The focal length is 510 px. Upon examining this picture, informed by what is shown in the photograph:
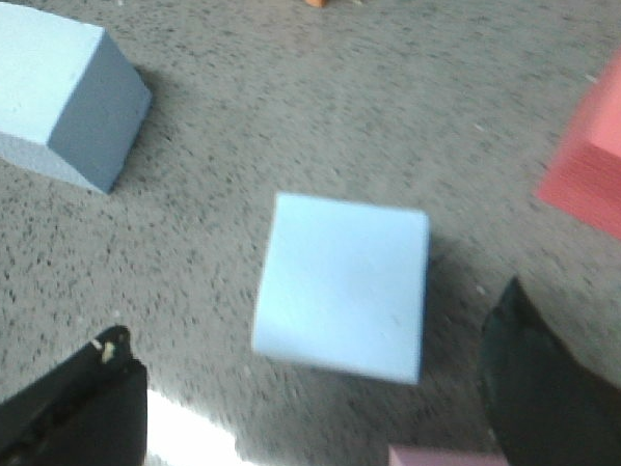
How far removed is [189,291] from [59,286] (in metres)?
0.064

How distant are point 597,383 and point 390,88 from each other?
0.217 metres

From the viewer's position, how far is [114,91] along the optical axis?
24.6 centimetres

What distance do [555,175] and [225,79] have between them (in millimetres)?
175

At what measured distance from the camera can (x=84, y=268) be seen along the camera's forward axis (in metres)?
0.254

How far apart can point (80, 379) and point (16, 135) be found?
6.40 inches

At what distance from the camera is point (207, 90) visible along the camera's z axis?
28.2 cm

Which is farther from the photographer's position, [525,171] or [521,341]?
[525,171]

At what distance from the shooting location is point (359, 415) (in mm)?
229

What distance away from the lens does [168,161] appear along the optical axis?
0.888 ft

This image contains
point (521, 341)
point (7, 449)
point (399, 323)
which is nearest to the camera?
point (7, 449)

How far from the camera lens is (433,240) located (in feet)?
0.821

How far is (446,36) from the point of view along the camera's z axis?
283mm

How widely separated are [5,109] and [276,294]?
143 millimetres

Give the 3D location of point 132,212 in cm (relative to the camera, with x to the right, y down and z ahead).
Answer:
(-9.2, -1.1, 26.3)

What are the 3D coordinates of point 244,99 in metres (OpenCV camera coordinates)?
(-0.036, -0.074, 0.279)

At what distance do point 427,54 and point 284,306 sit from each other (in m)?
0.174

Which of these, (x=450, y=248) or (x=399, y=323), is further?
(x=450, y=248)

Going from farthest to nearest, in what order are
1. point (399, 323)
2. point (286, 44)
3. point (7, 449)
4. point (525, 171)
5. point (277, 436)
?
point (286, 44), point (525, 171), point (277, 436), point (399, 323), point (7, 449)

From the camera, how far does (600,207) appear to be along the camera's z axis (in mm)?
232

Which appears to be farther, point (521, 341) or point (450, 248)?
point (450, 248)

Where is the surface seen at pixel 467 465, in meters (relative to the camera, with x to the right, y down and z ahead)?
(0.053, 0.079, 0.178)

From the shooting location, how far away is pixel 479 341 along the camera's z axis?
23.5cm
